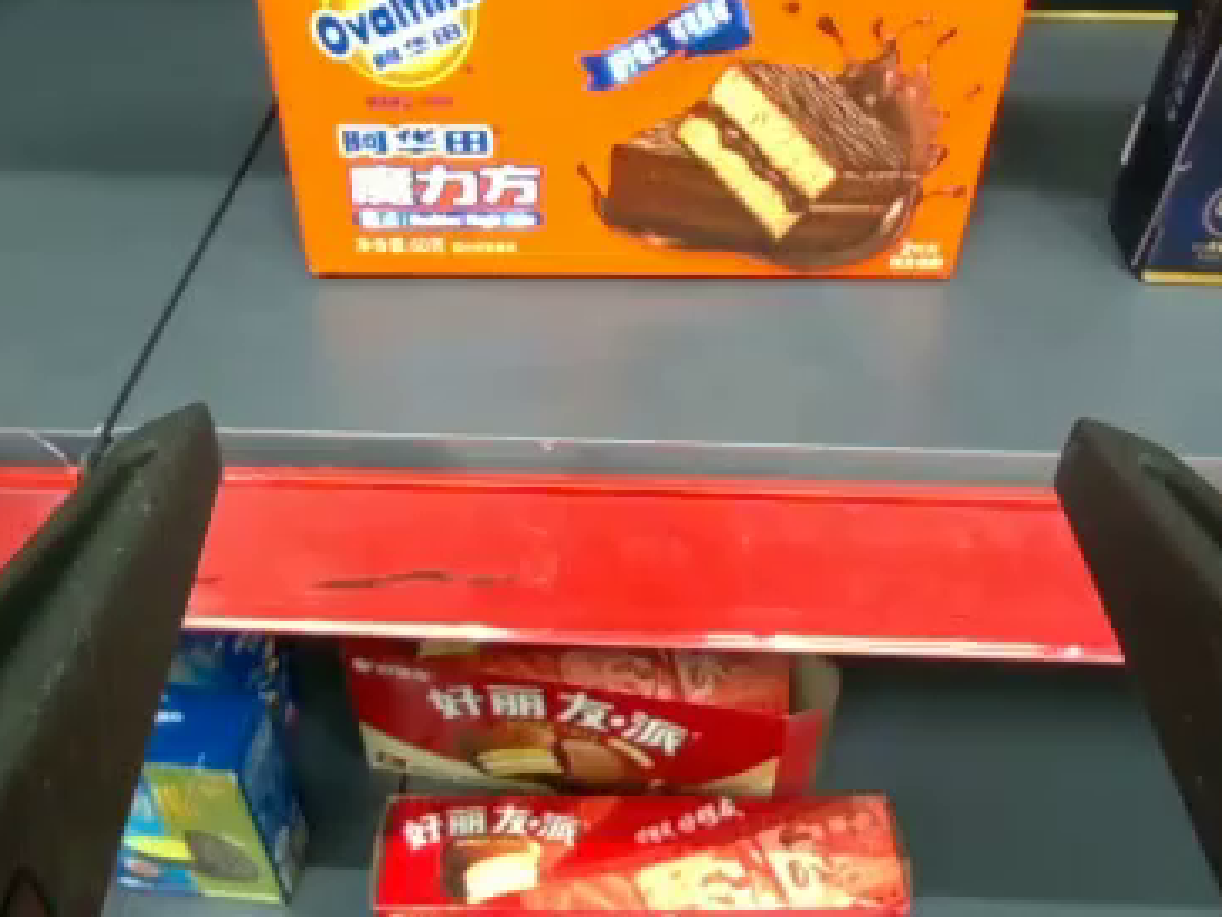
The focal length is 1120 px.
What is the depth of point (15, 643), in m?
0.089
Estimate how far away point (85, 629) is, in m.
0.090
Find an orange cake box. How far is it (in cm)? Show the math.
Pixel: (629, 75)
Opposite edges: (276, 77), (1005, 77)
Size in the image = 1005 - 276 = 729 px
Actual size ~ 18.1 cm
Distance = focal length * actual size / size in the image = 1120 * 18.1 / 729 = 27.8 cm
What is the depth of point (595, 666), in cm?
54.6
